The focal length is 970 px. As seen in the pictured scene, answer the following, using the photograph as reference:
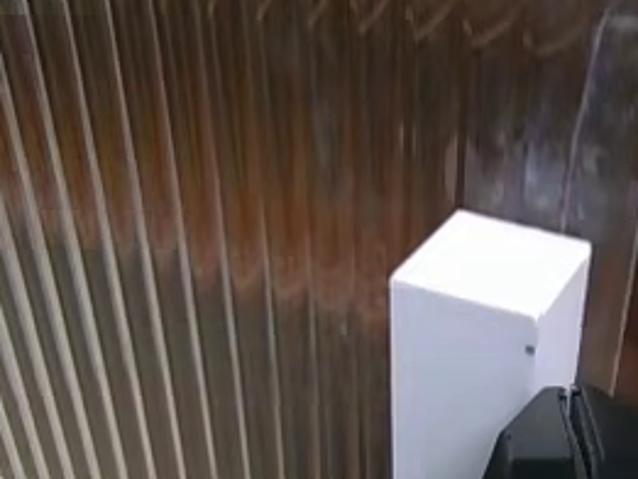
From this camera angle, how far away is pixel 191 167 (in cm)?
12.4

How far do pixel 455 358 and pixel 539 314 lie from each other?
0.01 metres

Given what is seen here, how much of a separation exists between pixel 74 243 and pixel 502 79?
71 mm

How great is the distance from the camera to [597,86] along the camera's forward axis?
3.73 inches

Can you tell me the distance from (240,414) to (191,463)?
0.055 feet

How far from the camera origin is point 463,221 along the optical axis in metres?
0.11

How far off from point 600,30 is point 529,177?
0.02 m

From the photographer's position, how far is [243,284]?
0.13 m

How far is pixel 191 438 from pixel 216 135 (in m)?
0.05

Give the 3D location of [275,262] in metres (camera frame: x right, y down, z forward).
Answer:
(-0.005, 0.003, 0.124)

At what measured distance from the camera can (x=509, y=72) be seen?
0.10 m

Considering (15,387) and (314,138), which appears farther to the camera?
(15,387)

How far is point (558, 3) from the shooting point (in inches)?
3.68

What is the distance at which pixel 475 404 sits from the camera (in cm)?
9.7

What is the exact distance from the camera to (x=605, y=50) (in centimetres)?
9.3

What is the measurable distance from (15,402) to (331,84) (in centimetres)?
9.1

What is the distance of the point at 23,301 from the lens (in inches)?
6.11

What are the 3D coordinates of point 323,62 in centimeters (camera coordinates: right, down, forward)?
(0.1, -1.9, 11.0)

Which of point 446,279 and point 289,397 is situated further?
point 289,397

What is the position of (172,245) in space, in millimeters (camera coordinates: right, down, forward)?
(-19, 1, 131)

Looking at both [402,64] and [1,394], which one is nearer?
[402,64]
